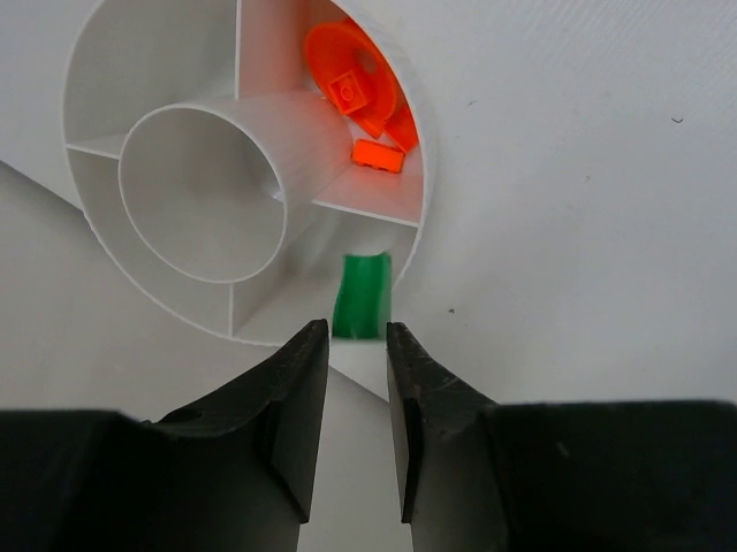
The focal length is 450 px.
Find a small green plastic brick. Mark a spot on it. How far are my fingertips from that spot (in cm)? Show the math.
Where the fingertips would meet: pixel (354, 331), depth ≈ 14.9 cm
Small green plastic brick: pixel (362, 313), depth ≈ 14.8 cm
Ahead = object depth − fingertip depth = 14.8 − 14.9 = -0.1 cm
Right of the fingertips ≈ 0.3 cm
Down from the fingertips ≈ -0.6 cm
Straight-line distance = √(ahead² + right² + down²) = √((-0.1)² + 0.3² + (-0.6)²) = 0.7 cm
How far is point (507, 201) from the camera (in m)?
0.248
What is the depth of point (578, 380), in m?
0.289
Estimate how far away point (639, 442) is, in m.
0.032
